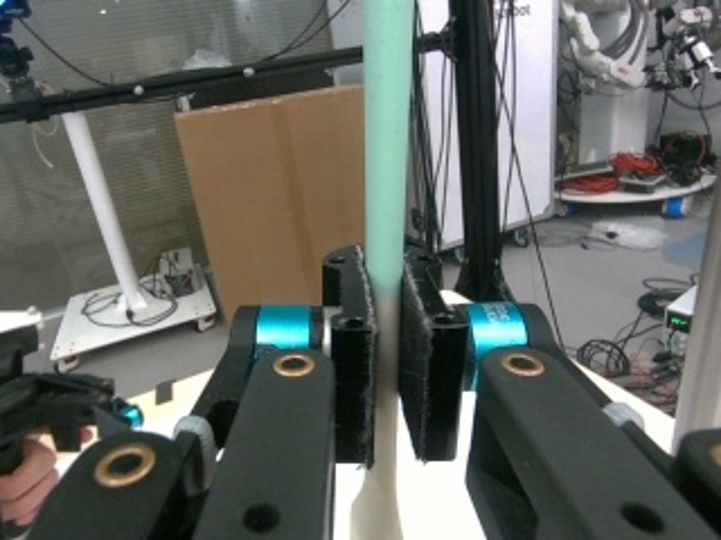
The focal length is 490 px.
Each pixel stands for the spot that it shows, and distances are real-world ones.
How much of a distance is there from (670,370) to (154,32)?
93.14 inches

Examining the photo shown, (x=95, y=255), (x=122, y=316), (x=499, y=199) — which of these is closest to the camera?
(x=499, y=199)

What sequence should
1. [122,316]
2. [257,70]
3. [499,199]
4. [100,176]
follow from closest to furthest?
[257,70], [499,199], [100,176], [122,316]

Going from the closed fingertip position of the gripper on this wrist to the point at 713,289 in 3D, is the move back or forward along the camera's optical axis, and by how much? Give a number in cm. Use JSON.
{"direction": "forward", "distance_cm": 3.6}

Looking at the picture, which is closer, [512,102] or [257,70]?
[257,70]

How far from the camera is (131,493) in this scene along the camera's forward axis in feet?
0.154

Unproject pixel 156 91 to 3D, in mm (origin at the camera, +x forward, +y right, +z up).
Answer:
(1076, -463, 406)

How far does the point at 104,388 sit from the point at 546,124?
2.582 m

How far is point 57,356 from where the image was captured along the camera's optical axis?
6.199 feet

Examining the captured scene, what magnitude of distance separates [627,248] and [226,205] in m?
1.856

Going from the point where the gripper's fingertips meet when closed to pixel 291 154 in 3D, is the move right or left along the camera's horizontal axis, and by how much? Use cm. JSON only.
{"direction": "left", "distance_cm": 27.4}

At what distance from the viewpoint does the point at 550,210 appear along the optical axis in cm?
271.2

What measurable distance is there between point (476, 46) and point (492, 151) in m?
0.283

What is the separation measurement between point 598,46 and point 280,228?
1887 millimetres

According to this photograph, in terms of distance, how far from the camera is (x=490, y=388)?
68 mm

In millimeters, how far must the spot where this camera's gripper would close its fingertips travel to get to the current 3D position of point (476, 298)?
1447

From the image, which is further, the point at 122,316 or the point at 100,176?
the point at 122,316

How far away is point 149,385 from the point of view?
1.757m

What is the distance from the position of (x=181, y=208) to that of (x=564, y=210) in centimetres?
210.8

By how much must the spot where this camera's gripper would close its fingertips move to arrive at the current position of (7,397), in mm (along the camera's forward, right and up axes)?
(196, -236, -79)

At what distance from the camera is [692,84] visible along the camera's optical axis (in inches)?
105.00

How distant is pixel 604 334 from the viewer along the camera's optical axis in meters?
1.775

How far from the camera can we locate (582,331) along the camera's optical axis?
181.1 centimetres

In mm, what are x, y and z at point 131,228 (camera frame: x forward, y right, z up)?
(2303, -1113, 202)

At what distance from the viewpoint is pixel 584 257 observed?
234.9 cm

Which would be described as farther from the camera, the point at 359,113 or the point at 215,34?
the point at 215,34

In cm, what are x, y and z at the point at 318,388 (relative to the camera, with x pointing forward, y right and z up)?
(6.3, -0.6, -1.5)
